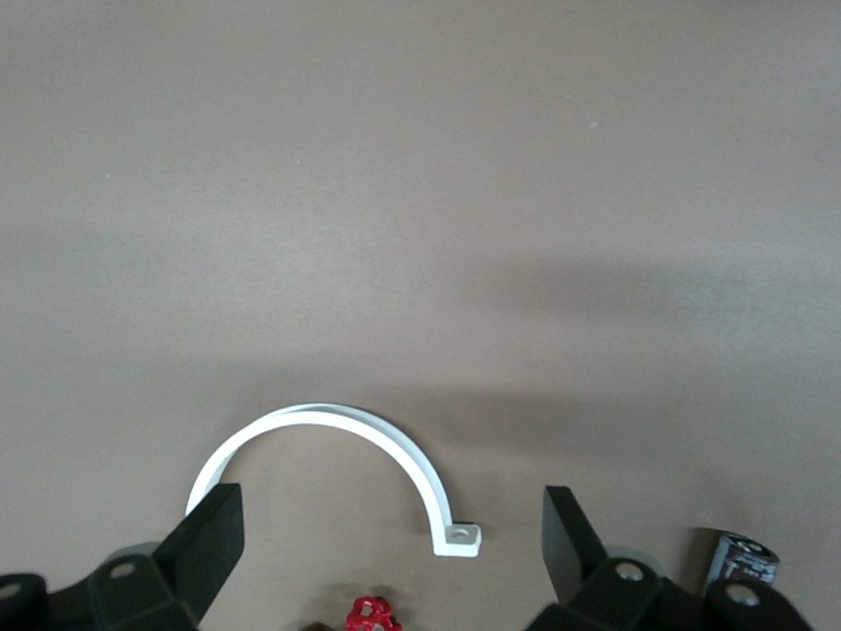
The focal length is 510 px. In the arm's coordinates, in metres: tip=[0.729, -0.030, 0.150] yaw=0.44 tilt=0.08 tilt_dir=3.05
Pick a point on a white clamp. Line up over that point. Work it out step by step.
White clamp: pixel (410, 458)
Where the gripper would land: (425, 409)
Error right in the picture ~ -0.007 m
Error up in the picture ~ -0.024 m
Picture right, in the arm's axes = (cos(yaw), sin(yaw)) = (cos(0.44), sin(0.44)) = (0.905, 0.426)
Picture up, in the arm's axes = (-sin(yaw), cos(yaw)) = (-0.426, 0.905)
Move = error right * picture right + error up * picture up = -0.007 * (0.905, 0.426) + (-0.024) * (-0.426, 0.905) = (0.004, -0.025) m
Goal = tip + move = (0.729, -0.030) + (0.004, -0.025) = (0.733, -0.055) m
Distance to move = sqrt(0.004**2 + (-0.025)**2) = 0.025 m
Lined up before moving (within 0.02 m)? 0.025 >= 0.02, so no
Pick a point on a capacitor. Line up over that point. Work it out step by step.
Capacitor: pixel (736, 563)
Where the gripper would land: (425, 409)
Error right in the picture ~ 0.177 m
Error up in the picture ~ -0.086 m
Picture right, in the arm's axes = (cos(yaw), sin(yaw)) = (cos(0.44), sin(0.44)) = (0.905, 0.426)
Picture up, in the arm's axes = (-sin(yaw), cos(yaw)) = (-0.426, 0.905)
Move = error right * picture right + error up * picture up = 0.177 * (0.905, 0.426) + (-0.086) * (-0.426, 0.905) = (0.197, -0.002) m
Goal = tip + move = (0.729, -0.030) + (0.197, -0.002) = (0.926, -0.032) m
Distance to move = sqrt(0.197**2 + (-0.002)**2) = 0.197 m
Lined up before moving (within 0.02 m)? 0.197 >= 0.02, so no
